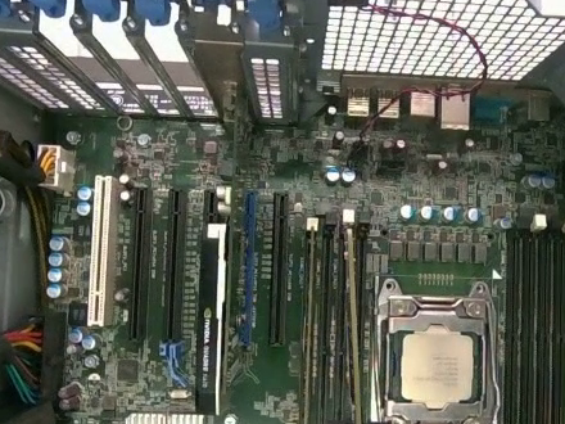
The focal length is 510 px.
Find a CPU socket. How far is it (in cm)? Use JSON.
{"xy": [435, 387], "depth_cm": 30.1}
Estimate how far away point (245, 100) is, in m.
0.259
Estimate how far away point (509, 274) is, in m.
0.314
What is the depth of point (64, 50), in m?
0.216
